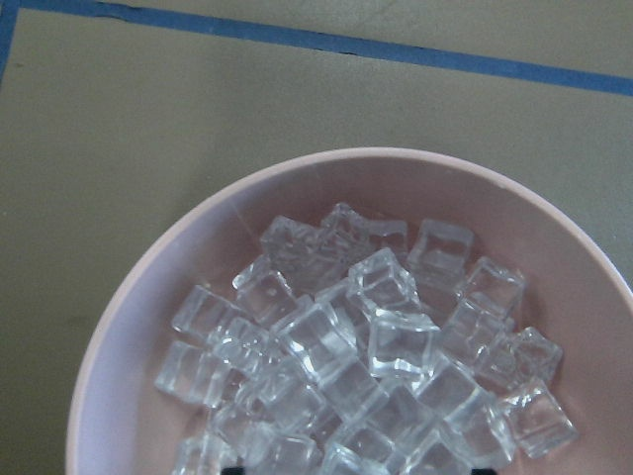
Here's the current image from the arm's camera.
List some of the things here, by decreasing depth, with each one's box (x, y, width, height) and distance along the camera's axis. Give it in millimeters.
clear plastic ice cube: [233, 258, 65, 71], 204 mm
clear plastic ice cube: [407, 219, 67, 72], 200 mm
clear plastic ice cube: [154, 341, 77, 67], 200 mm
clear plastic ice cube: [171, 285, 76, 59], 198 mm
clear plastic ice cube: [171, 433, 67, 42], 198 mm
clear plastic ice cube: [459, 256, 67, 62], 197 mm
clear plastic ice cube: [348, 248, 73, 68], 195 mm
clear plastic ice cube: [440, 300, 66, 67], 194 mm
clear plastic ice cube: [500, 378, 79, 80], 193 mm
clear plastic ice cube: [449, 395, 67, 74], 190 mm
clear plastic ice cube: [415, 355, 73, 66], 189 mm
clear plastic ice cube: [273, 303, 83, 79], 189 mm
clear plastic ice cube: [368, 311, 71, 67], 187 mm
clear plastic ice cube: [235, 356, 93, 77], 187 mm
clear plastic ice cube: [318, 357, 69, 65], 184 mm
clear plastic ice cube: [330, 422, 76, 53], 183 mm
clear plastic ice cube: [245, 425, 77, 50], 182 mm
pink bowl: [66, 148, 567, 327], 173 mm

